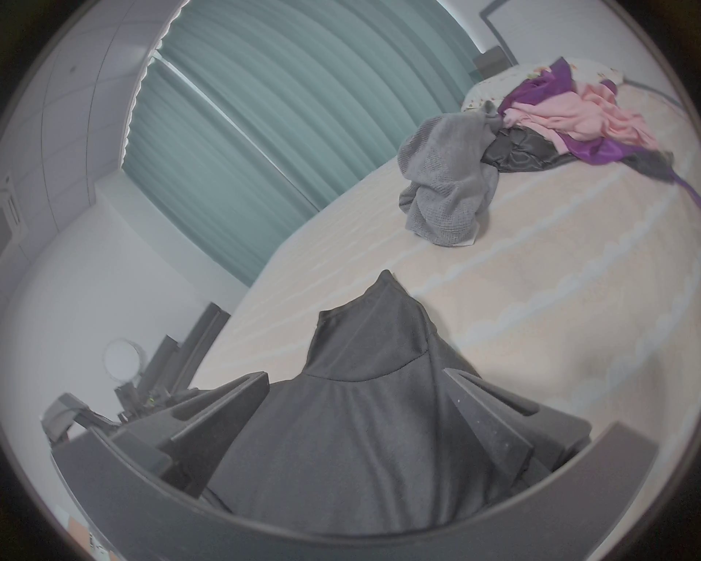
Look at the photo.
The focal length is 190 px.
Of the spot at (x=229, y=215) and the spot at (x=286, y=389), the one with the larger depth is the spot at (x=229, y=215).
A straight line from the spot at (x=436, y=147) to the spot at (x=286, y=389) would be 14.7 in long.
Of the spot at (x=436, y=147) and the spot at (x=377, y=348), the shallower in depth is the spot at (x=377, y=348).
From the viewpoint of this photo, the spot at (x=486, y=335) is 5.0 in away.
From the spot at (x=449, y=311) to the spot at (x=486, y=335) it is 1.7 in.
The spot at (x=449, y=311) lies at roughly 6.5 in from the camera.
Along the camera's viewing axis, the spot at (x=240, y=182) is 58.9 in out.
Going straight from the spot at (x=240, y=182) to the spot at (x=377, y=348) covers 77.0 in.
